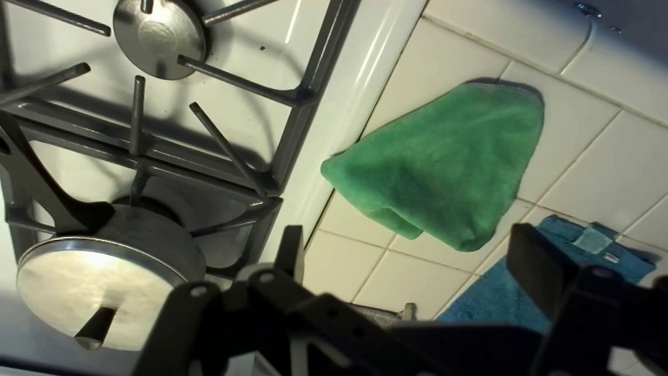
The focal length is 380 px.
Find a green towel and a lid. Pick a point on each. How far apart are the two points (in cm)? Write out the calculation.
Green towel: at (428, 175), depth ~ 34.8 cm
Lid: at (94, 285), depth ~ 32.5 cm
Offset in the image plane ~ 30.4 cm
Depth offset = 34.8 - 32.5 = 2.3 cm
Straight-line distance = sqrt(offset in the image plane**2 + depth offset**2) = sqrt(30.4**2 + 2.3**2) = 30.5 cm
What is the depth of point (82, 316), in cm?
35.2
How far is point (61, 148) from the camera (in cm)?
37.5
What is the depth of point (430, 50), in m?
0.30
